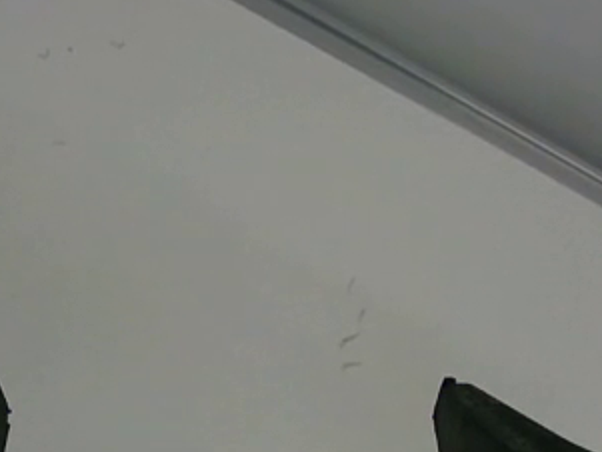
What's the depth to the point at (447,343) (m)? 0.518 meters
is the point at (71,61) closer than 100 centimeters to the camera Yep
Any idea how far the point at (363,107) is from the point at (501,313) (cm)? 18.3 centimeters
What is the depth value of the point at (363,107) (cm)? 60.2 centimeters
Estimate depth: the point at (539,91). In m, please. 0.662 meters
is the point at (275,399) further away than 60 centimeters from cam Nope
